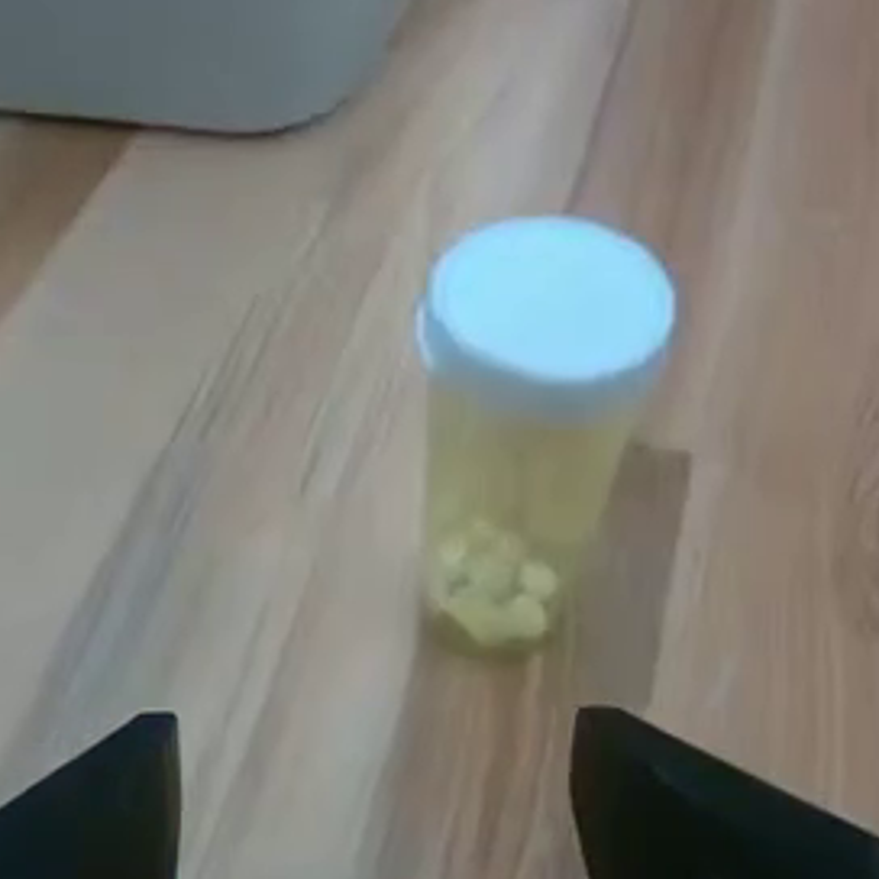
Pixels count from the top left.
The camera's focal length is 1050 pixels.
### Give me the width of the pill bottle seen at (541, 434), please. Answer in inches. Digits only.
1.0

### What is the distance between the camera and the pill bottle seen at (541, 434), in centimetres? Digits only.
12.4

